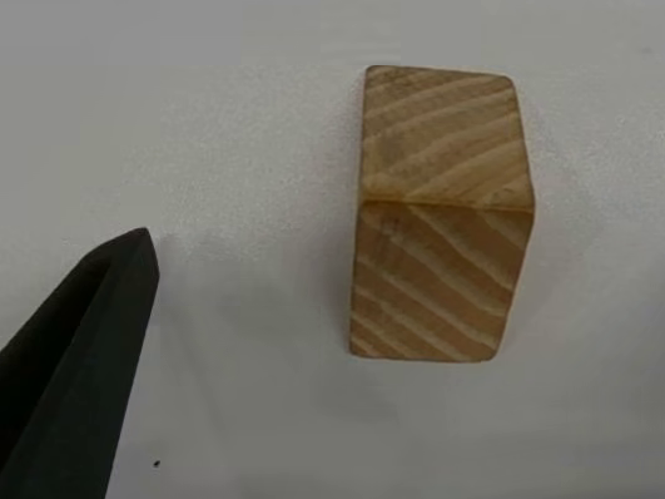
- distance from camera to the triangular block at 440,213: 0.11 m
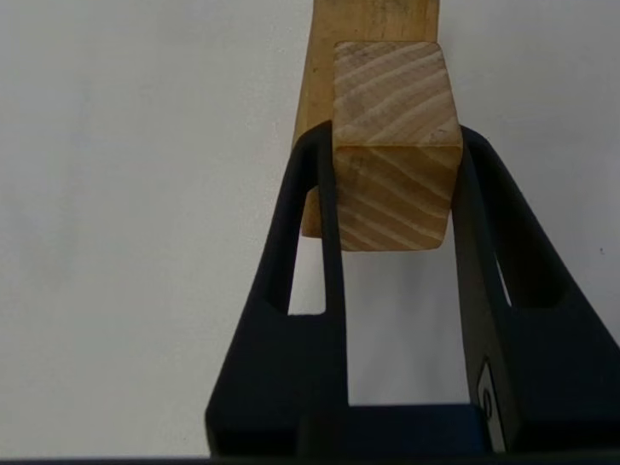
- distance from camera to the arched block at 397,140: 0.10 m
